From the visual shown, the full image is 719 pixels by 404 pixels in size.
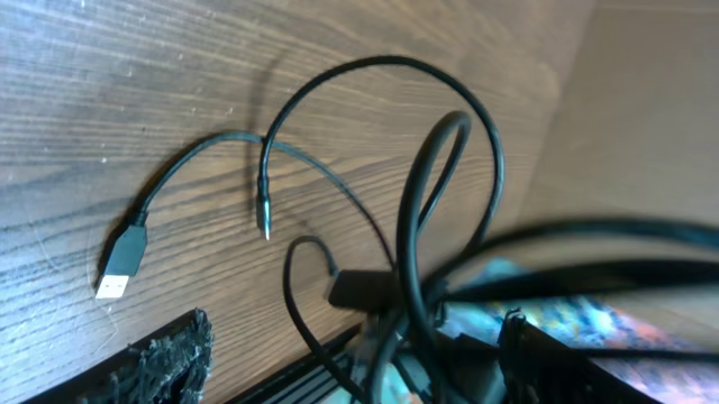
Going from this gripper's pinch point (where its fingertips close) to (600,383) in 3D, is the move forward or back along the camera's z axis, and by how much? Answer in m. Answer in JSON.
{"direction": "back", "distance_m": 0.034}

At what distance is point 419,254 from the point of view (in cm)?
50.2

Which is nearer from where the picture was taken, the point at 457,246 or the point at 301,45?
the point at 301,45

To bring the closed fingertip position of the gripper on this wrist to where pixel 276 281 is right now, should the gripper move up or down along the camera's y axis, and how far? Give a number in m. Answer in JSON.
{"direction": "down", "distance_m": 0.029}

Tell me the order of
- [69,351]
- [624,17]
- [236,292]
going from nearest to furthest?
[69,351] → [236,292] → [624,17]

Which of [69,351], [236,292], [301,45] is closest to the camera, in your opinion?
[69,351]

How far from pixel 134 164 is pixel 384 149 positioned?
0.708 ft

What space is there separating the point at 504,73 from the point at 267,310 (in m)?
0.441

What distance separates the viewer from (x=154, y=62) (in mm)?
170

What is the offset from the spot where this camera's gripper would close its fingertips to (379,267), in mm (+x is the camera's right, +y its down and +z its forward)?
(22, 41, 326)

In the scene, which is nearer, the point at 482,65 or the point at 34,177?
the point at 34,177

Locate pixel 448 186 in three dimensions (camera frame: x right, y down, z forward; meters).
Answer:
(0.119, -0.021, 0.495)

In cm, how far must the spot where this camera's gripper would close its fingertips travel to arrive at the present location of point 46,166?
15.2

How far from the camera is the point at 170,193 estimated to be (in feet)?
0.653

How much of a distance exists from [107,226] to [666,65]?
924 millimetres

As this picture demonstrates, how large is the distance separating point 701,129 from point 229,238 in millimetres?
859

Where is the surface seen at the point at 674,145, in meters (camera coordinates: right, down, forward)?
(0.609, -0.111, 0.701)

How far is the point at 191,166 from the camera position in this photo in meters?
0.203

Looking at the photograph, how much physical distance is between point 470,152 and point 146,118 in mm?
424

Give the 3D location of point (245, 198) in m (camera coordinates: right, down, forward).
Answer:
(-0.076, -0.003, 0.240)

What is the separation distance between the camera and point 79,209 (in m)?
0.168

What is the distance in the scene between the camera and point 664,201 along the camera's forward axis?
2.364 ft

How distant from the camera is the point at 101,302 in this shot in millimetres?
191

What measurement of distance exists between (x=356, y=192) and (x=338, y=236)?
0.044m

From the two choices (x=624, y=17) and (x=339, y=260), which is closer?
(x=339, y=260)

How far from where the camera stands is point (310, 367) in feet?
1.182

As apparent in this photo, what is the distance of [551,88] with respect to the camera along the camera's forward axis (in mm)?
722
